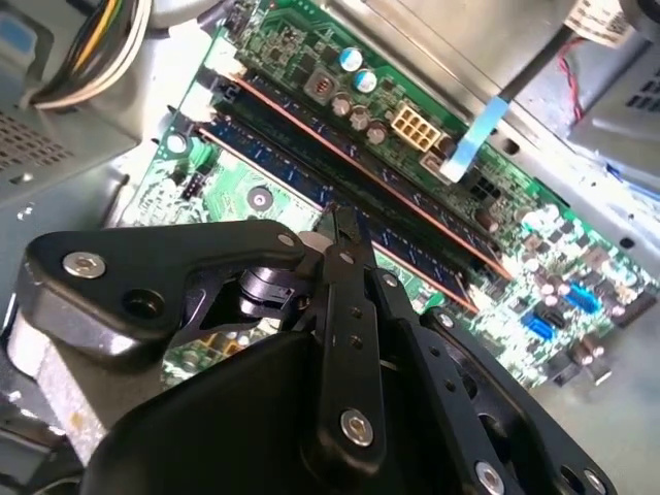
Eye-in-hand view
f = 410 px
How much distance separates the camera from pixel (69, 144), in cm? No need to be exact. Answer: approx. 15 centimeters
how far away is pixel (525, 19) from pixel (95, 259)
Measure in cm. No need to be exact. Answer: approx. 19 centimeters
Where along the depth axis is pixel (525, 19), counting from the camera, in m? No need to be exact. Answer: approx. 0.17 meters
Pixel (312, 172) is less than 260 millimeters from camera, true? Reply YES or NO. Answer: YES
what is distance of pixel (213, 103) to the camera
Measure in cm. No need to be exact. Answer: approx. 16 centimeters
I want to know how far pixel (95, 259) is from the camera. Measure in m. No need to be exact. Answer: approx. 0.07 meters
